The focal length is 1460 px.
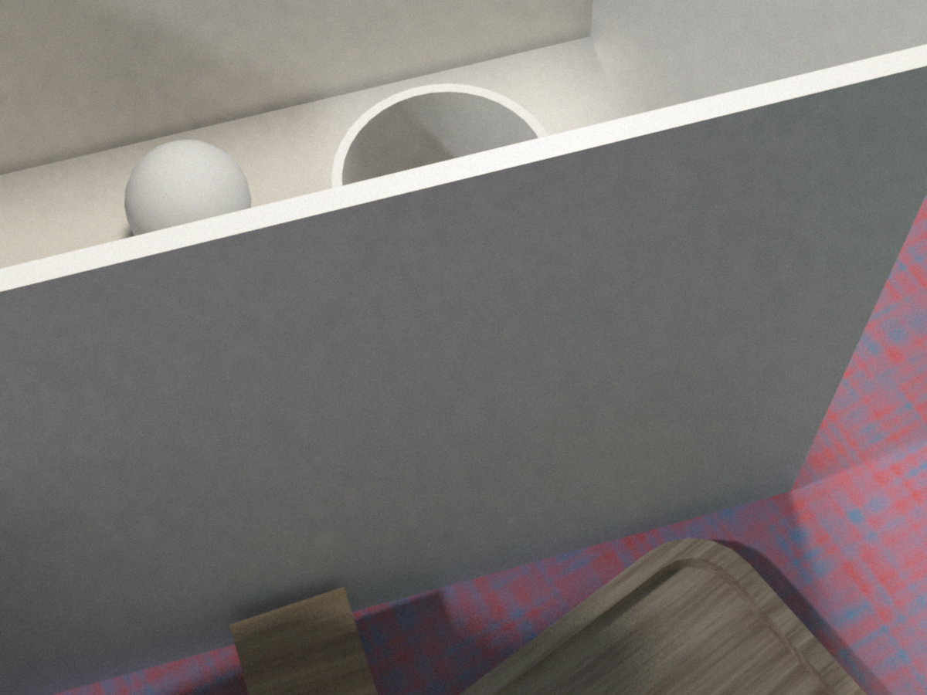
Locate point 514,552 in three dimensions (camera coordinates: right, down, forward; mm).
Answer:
(16, 63, 451)

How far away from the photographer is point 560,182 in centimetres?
27.8

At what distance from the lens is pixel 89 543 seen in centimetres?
36.0

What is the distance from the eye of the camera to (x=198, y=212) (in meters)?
0.483

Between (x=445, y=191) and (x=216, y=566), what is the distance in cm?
16.6

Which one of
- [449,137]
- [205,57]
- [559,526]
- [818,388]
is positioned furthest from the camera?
[205,57]

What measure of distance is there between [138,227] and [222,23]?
2.98 inches

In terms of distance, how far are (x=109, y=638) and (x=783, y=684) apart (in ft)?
0.656

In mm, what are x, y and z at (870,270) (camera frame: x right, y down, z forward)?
(97, -18, 348)

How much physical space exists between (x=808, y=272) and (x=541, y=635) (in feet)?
0.511

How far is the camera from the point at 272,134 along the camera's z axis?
541 millimetres

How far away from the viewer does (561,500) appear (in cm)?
42.4

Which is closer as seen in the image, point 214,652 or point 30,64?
point 214,652

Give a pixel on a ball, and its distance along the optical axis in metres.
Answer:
(183, 186), 0.481 metres

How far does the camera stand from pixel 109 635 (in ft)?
1.371

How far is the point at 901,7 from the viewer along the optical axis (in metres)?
0.302

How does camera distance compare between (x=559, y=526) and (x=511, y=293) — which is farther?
(x=559, y=526)

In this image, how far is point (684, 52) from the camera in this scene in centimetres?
45.0
